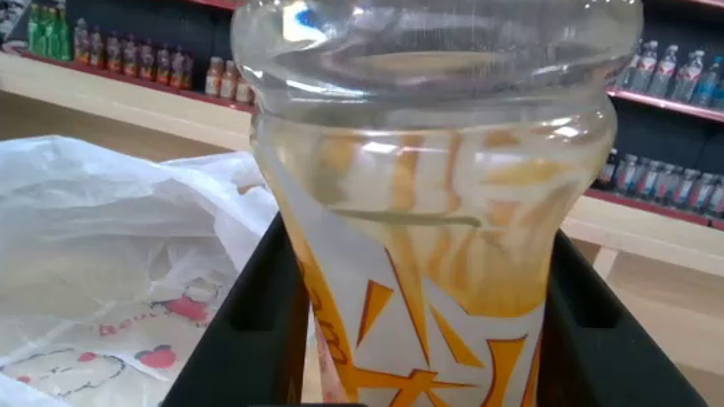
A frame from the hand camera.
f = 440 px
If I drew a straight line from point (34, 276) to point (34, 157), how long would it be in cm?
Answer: 13.4 cm
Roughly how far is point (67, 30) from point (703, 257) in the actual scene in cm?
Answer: 222.6 cm
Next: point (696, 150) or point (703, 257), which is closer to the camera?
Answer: point (703, 257)
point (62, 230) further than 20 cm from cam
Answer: yep
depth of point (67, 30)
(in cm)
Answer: 183.5 cm
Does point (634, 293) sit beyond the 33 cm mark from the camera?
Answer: yep
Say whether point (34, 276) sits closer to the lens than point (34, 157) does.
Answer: nope
